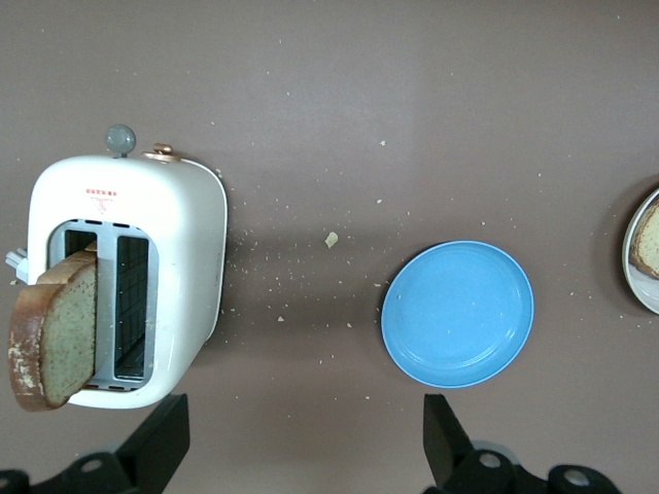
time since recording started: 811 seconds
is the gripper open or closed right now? it's open, with a wide gap between the two black fingers.
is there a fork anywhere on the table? no, there's no fork in view.
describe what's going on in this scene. a white toaster sits on the left of a grayish-brown surface with a slice of bread sticking out of one slot. a blue plate is to its right, and part of a white plate with bread on it shows at the right edge. crumbs are scattered around, and two black gripper fingers reach in from the bottom.
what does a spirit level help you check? it helps you check whether a surface is perfectly horizontal or vertical.
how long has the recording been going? 811 seconds
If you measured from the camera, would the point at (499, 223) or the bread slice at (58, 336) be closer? bread slice at (58, 336)
